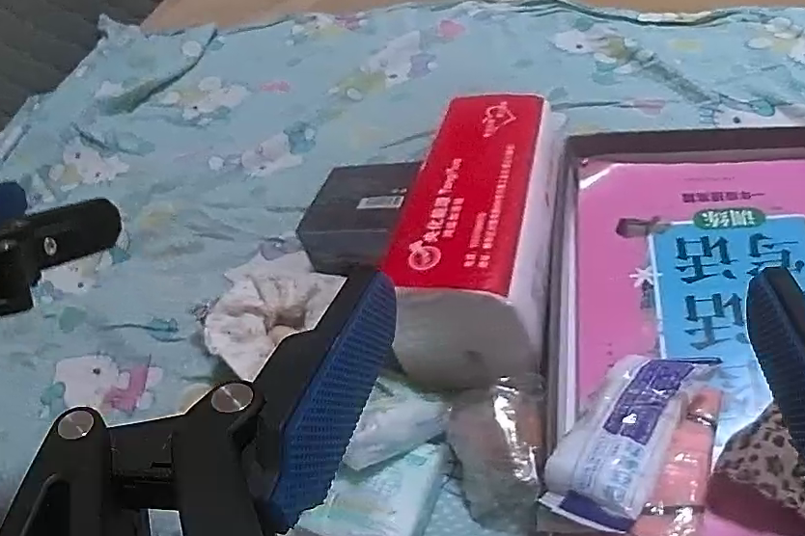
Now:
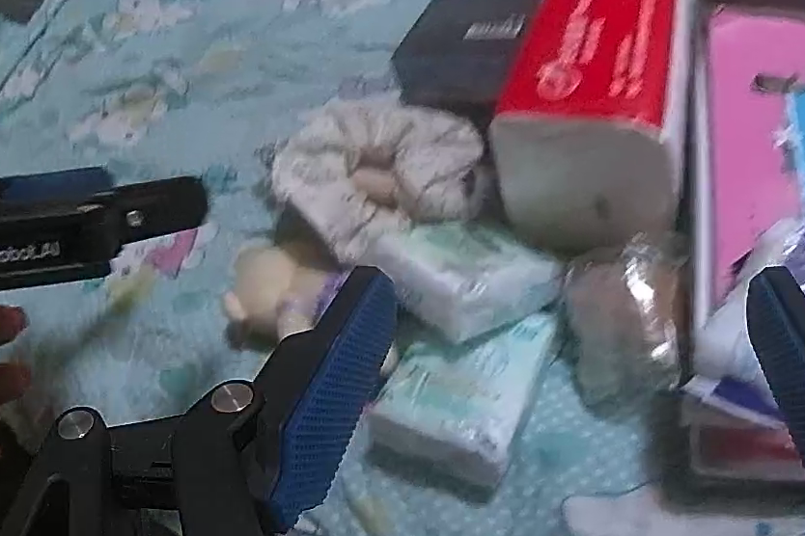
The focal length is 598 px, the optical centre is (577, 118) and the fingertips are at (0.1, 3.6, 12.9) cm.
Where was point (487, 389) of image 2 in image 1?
[384, 506]
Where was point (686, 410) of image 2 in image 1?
[541, 519]
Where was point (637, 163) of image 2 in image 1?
[494, 322]
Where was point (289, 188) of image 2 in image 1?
[218, 345]
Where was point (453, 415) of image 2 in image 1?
[358, 527]
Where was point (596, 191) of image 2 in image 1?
[464, 345]
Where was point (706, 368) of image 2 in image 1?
[553, 486]
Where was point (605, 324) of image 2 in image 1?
[478, 452]
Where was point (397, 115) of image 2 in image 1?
[303, 281]
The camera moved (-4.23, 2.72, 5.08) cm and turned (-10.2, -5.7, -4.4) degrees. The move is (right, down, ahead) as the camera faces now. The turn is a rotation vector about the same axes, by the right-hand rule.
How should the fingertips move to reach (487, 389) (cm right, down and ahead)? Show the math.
Same point in image 1: (384, 506)
Lens distortion: too large to triangulate
Depth ≈ 20.7 cm
Right of the camera ≈ -3.4 cm
Down from the camera ≈ 10.2 cm
From the fingertips = (right, down, depth) − fingertips = (-3.4, 10.2, 20.7) − (0.1, 3.6, 12.9) = (-3.5, 6.6, 7.8) cm
Between the fingers? no
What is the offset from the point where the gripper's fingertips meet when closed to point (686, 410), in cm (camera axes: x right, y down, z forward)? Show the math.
Same point in image 1: (541, 519)
Lens distortion: too large to triangulate
Depth ≈ 18.9 cm
Right of the camera ≈ 3.8 cm
Down from the camera ≈ 10.2 cm
From the fingertips = (right, down, depth) − fingertips = (3.8, 10.2, 18.9) − (0.1, 3.6, 12.9) = (3.7, 6.6, 6.0) cm
Between the fingers? no
